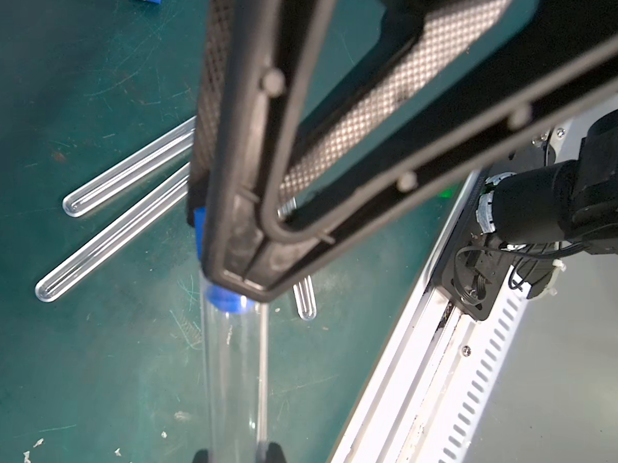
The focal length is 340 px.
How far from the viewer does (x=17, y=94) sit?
18.2cm

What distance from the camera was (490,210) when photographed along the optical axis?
0.358 metres

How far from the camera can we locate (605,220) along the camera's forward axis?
0.290m

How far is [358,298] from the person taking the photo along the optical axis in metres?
0.305

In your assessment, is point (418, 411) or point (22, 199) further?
point (418, 411)

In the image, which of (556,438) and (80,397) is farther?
(556,438)

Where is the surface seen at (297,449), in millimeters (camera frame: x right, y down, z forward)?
(-10, 161, 267)

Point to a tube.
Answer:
[235, 377]

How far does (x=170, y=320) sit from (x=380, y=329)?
18.2 cm

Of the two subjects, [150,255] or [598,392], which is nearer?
[150,255]

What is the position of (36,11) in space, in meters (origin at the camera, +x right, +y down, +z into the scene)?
(-0.171, -0.131, 0.191)

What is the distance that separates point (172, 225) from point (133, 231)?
2.7 cm

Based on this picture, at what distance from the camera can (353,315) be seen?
0.987 feet

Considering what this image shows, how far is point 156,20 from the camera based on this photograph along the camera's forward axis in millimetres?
229

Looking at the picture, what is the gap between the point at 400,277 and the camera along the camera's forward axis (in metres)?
0.330

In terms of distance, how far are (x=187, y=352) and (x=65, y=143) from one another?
154 millimetres

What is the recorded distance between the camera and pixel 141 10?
22.5 cm

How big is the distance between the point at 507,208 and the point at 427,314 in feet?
0.359
